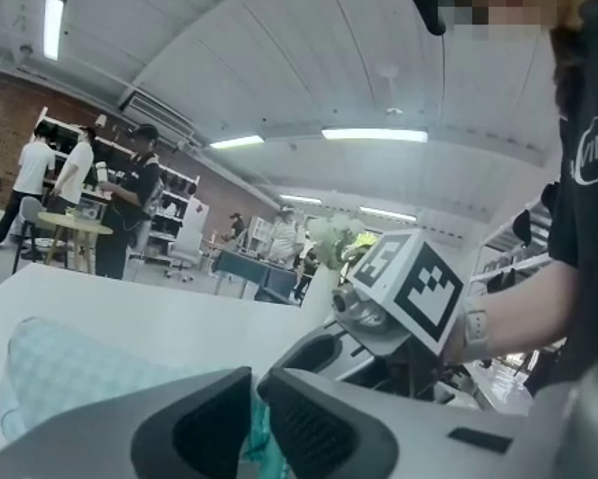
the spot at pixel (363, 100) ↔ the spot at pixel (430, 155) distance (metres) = 1.3
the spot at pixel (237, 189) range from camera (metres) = 5.1
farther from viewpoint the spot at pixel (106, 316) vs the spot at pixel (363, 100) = spot at pixel (363, 100)
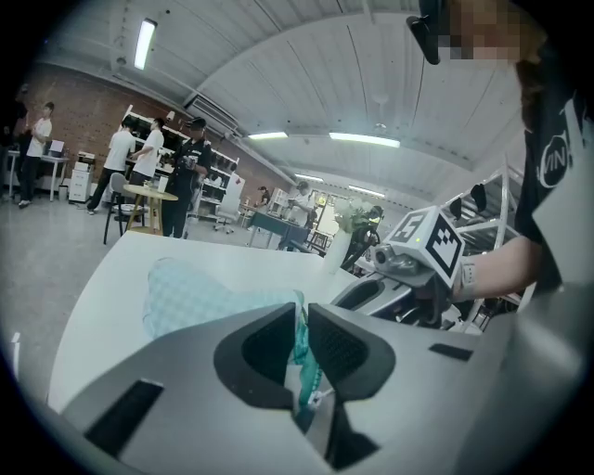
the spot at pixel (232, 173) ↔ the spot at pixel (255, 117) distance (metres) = 1.7
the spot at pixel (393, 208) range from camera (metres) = 4.8
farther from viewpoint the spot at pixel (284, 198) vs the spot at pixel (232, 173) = spot at pixel (284, 198)
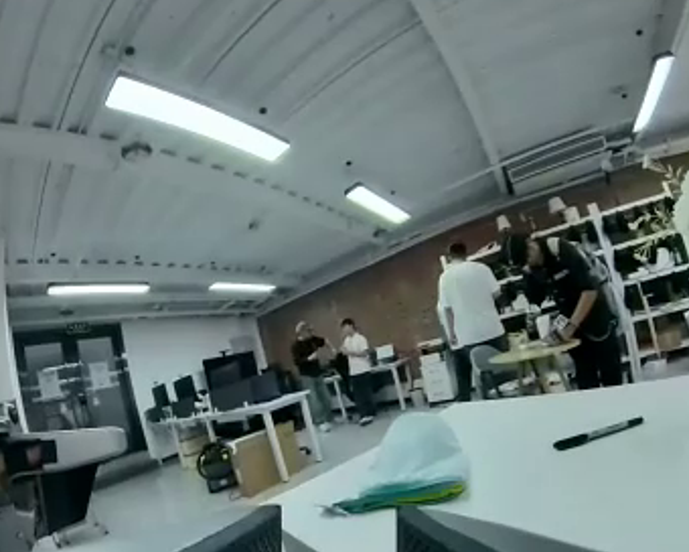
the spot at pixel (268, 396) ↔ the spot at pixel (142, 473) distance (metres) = 3.0
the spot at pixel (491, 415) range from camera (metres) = 0.6
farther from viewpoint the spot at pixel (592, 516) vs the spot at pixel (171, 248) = spot at pixel (171, 248)
